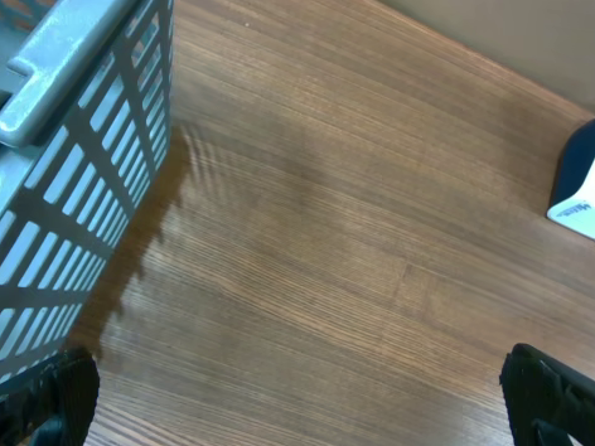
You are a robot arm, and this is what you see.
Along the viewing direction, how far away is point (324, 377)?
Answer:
The depth is 37.5 centimetres.
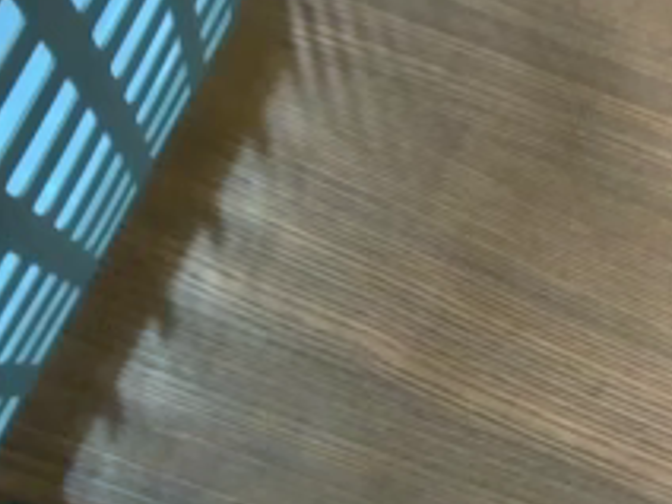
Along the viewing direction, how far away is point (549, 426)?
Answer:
The depth is 37.8 centimetres.
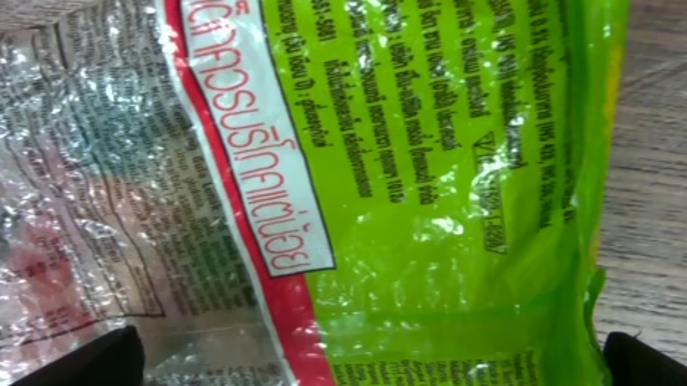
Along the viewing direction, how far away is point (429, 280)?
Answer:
The depth is 9.2 centimetres.
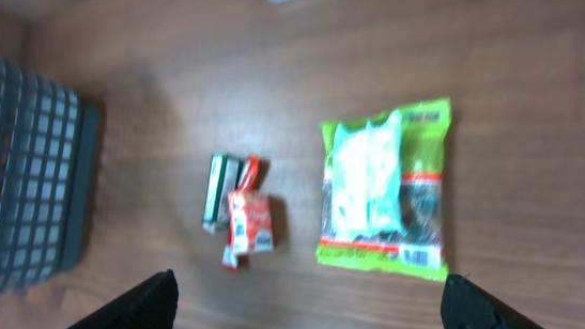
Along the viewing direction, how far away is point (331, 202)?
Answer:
The depth is 39.9 centimetres.
